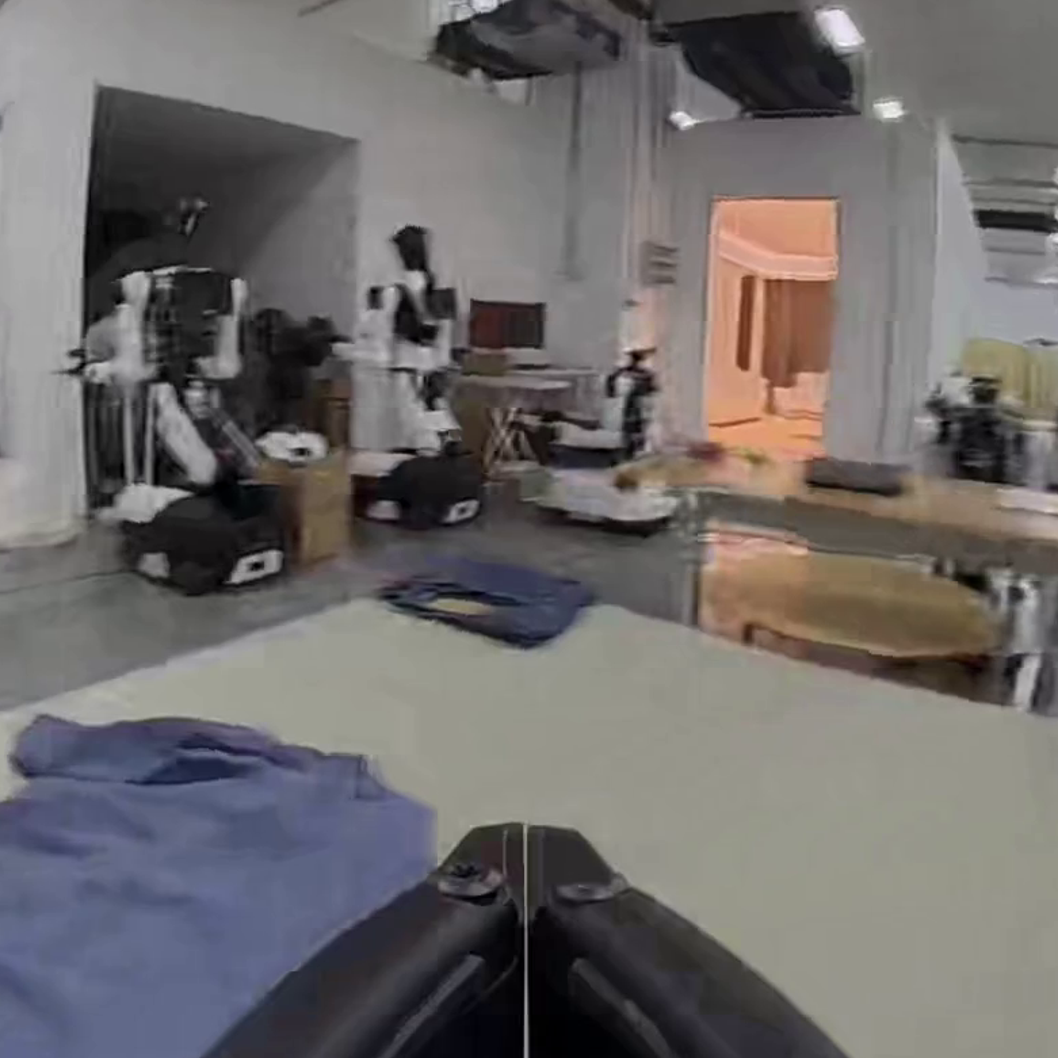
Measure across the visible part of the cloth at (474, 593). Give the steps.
Physical size ≈ 26.4 cm
Edges: (407, 576), (575, 620)
Size in the image = √((575 - 407)² + (620 - 576)²) = 174 px
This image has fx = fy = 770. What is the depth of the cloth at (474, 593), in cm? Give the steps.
Depth = focal length · physical size / size in the image = 770 · 26.4 / 174 = 116.8 cm
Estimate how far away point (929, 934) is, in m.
0.472
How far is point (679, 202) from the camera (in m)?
6.294
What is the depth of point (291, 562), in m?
3.051
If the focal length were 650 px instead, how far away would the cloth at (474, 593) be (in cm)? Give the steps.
Depth = focal length · physical size / size in the image = 650 · 26.4 / 174 = 98.6 cm
